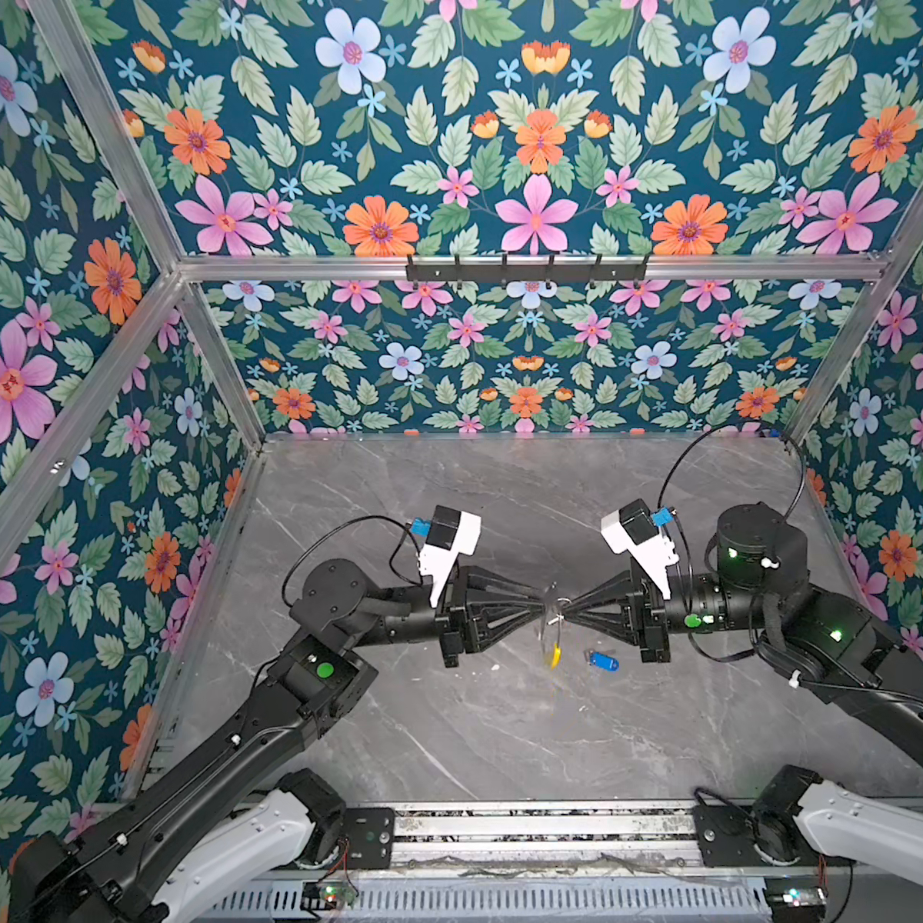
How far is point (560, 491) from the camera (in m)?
1.145
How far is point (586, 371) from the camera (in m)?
1.146
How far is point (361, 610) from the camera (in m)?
0.489
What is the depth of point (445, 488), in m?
1.145
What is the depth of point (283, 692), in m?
0.516
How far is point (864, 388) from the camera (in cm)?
104.6
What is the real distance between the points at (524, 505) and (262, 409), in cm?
60.5
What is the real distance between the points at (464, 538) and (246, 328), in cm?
76.8
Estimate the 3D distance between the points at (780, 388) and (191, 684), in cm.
123.4
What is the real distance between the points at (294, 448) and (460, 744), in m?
0.722
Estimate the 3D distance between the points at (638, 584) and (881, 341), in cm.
79.1
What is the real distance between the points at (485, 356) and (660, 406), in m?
0.397
